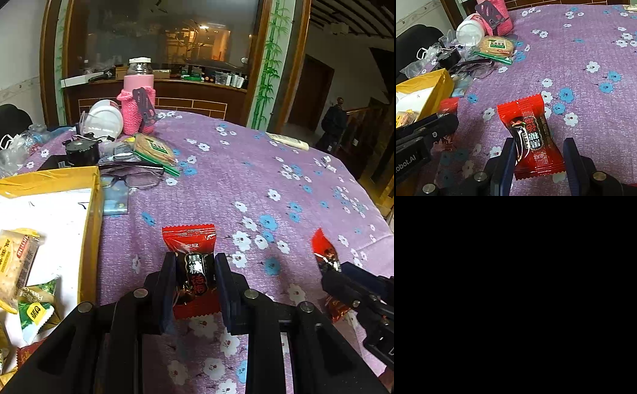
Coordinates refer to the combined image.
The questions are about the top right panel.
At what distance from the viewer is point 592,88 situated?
0.23 m

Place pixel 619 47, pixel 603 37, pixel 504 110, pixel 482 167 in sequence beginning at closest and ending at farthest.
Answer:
1. pixel 504 110
2. pixel 482 167
3. pixel 619 47
4. pixel 603 37

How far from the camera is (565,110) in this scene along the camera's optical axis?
0.722 feet

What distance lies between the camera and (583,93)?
230mm

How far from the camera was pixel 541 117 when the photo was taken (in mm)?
130

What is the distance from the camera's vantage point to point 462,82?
0.36 m

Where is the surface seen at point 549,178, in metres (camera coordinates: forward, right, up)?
(0.164, 0.031, -0.083)

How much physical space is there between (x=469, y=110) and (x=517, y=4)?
41.33 inches

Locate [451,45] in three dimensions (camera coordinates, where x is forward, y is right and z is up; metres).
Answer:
(0.419, -0.171, 0.134)

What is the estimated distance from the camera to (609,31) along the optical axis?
318 mm

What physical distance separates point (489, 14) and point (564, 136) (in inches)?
14.32

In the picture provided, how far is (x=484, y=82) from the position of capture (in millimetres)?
333

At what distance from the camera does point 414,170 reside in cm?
9.7

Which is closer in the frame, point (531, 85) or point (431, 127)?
point (431, 127)

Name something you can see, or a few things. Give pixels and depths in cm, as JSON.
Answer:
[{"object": "yellow box", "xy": [438, 81], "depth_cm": 30.3}]

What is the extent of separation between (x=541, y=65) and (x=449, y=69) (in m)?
0.21

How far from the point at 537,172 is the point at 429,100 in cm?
23.2

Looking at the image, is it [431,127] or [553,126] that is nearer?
[431,127]
